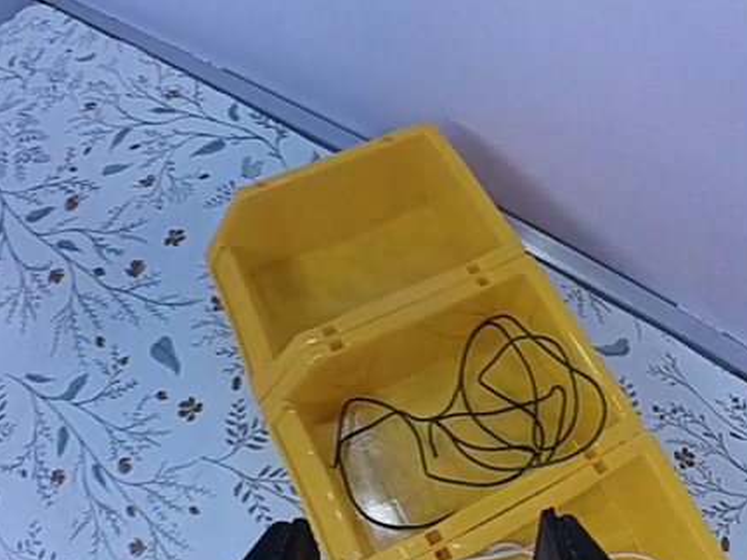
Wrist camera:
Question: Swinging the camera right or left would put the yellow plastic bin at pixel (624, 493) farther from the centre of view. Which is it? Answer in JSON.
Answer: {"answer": "left"}

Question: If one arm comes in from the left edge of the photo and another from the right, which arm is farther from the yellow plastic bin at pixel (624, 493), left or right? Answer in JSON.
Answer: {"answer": "left"}

